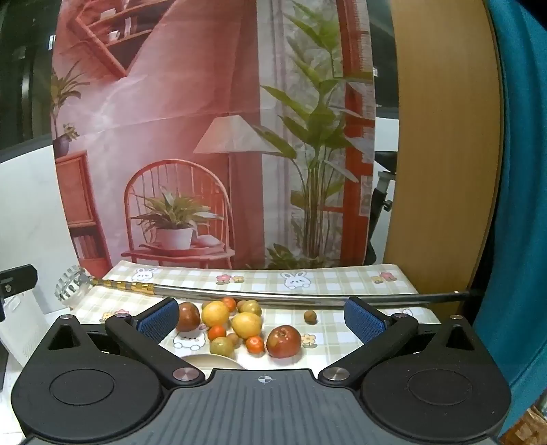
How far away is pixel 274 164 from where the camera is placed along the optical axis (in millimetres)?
819

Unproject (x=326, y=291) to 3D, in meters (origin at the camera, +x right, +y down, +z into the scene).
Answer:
(0.165, 0.132, 0.644)

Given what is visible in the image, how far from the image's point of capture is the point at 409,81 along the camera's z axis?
0.523 m

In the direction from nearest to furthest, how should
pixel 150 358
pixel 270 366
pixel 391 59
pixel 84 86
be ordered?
1. pixel 150 358
2. pixel 270 366
3. pixel 84 86
4. pixel 391 59

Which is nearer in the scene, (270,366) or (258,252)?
(270,366)

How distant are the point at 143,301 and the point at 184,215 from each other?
0.377 m

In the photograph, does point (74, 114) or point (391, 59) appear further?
point (391, 59)

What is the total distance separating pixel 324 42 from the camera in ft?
2.096

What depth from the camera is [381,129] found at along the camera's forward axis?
1.186 m

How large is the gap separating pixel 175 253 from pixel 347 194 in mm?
675

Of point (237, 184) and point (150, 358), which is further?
point (237, 184)

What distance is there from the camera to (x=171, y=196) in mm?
861

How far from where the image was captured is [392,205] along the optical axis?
2.332 feet

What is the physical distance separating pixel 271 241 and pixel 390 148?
0.794 metres

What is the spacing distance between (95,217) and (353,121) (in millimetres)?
1035

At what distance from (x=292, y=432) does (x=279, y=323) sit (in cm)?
52.6

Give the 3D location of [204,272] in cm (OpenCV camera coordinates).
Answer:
(-17.4, 9.6, 75.4)

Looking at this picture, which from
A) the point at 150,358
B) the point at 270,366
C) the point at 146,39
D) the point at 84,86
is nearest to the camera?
the point at 150,358

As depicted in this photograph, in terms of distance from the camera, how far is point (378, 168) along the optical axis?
1.047 meters

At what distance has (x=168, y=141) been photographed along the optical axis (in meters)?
0.778

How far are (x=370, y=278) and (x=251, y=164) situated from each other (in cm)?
51.6

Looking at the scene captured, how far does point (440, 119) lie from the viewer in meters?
0.493

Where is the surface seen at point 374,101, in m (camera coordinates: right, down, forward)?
(0.382, -0.471, 0.719)
